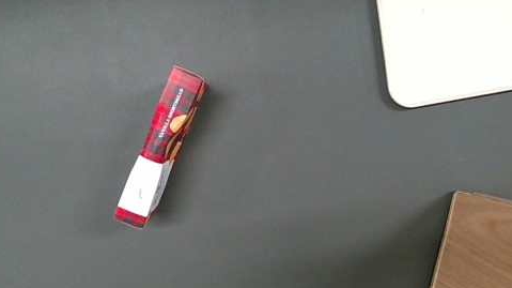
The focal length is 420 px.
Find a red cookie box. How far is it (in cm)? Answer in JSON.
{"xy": [159, 147], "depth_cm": 52.3}
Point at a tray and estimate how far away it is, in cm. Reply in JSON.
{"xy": [467, 2], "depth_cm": 59.7}
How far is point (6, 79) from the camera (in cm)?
61.3
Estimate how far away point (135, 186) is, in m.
0.53
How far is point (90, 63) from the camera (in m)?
0.61
